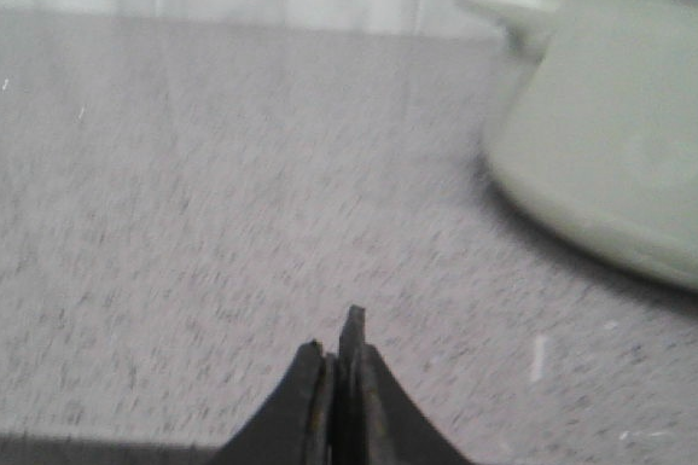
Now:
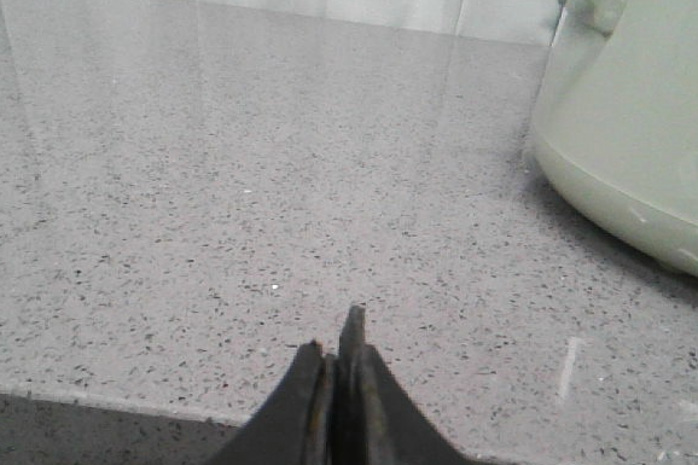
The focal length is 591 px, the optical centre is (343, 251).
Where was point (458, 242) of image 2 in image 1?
[420, 253]
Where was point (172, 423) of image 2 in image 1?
[158, 452]
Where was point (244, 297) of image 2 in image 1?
[220, 325]
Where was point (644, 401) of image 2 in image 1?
[591, 397]
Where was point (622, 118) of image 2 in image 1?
[561, 132]
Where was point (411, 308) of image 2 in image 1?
[377, 323]
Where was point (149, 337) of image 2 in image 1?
[132, 371]
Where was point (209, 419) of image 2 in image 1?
[193, 446]
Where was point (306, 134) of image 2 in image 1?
[272, 154]
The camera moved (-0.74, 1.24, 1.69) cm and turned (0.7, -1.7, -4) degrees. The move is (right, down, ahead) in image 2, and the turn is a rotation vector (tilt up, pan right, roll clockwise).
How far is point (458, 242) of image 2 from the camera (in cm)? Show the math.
In image 1: (420, 253)
Lens distortion: small
Corrected for the turn = (420, 253) rotated by (-0.7, 1.7, 4) degrees = (437, 266)
Parallax in y = 266 - 242 = 24 px
Pixels from centre = 266 - 251 = 15 px
Depth = (focal length * move down - pixels from centre * move ahead) / parallax = (591 * 1.24 - 15 * 1.69) / 24 = (732.84 - 25.35) / 24 = 707.49 / 24 = 29.5 cm
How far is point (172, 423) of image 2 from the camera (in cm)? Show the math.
In image 1: (158, 452)
Lens distortion: small
Corrected for the turn = (158, 452) rotated by (-0.7, 1.7, 4) degrees = (163, 445)
Parallax in y = 445 - 423 = 22 px
Pixels from centre = 445 - 251 = 194 px
Depth = (focal length * move down - pixels from centre * move ahead) / parallax = (591 * 1.24 - 194 * 1.69) / 22 = (732.84 - 327.86) / 22 = 404.98 / 22 = 18.4 cm
